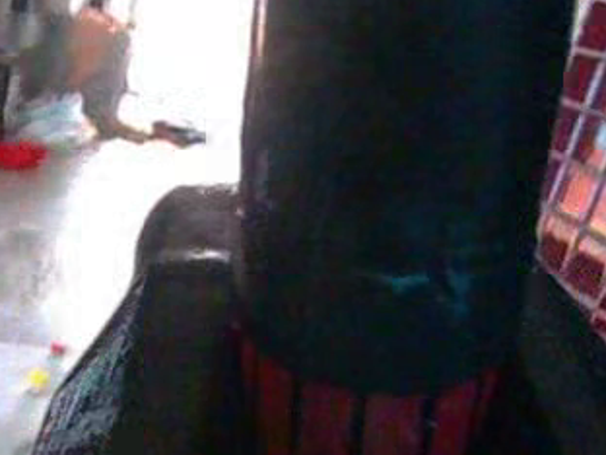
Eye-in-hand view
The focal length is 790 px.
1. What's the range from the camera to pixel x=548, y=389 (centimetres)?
Approx. 6.2cm
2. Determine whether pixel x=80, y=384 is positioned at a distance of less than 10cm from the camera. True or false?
True
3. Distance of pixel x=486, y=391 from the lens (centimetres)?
Approx. 6.3cm
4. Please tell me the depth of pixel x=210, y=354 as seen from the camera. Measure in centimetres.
Approx. 6.5cm
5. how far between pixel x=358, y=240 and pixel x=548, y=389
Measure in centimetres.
Approx. 2.0cm
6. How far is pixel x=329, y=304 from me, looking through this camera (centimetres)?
Approx. 5.8cm
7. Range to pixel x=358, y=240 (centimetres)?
Approx. 5.6cm
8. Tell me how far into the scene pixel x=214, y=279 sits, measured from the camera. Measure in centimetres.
Approx. 7.1cm
